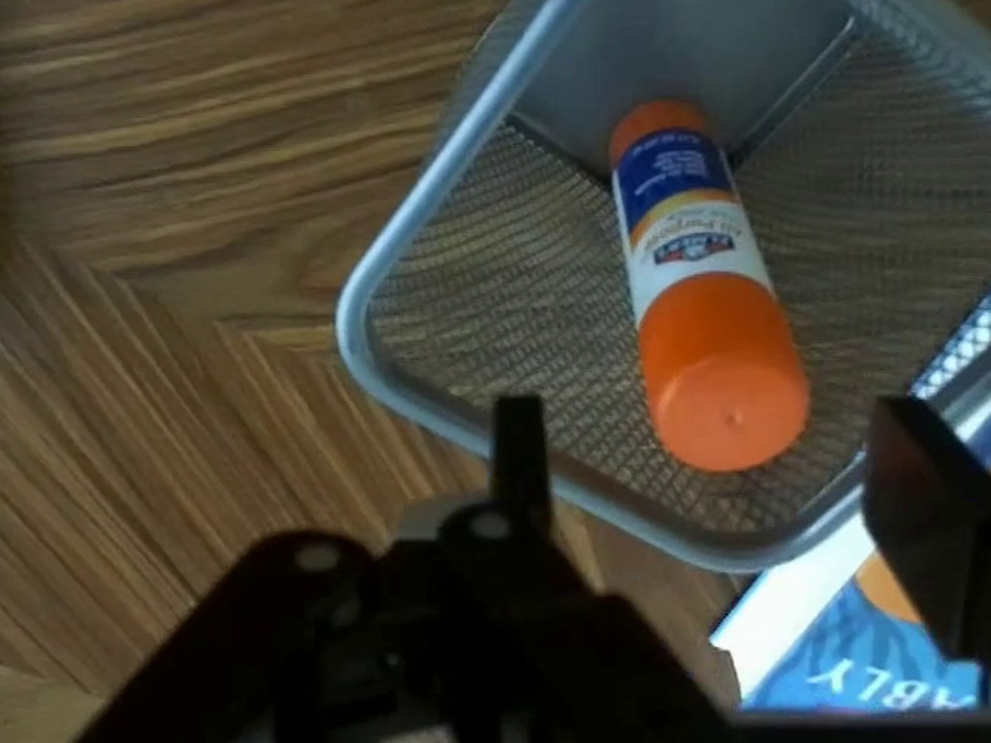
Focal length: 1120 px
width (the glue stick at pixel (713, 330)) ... 2.5 centimeters
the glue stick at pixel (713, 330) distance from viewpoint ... 19.2 centimeters
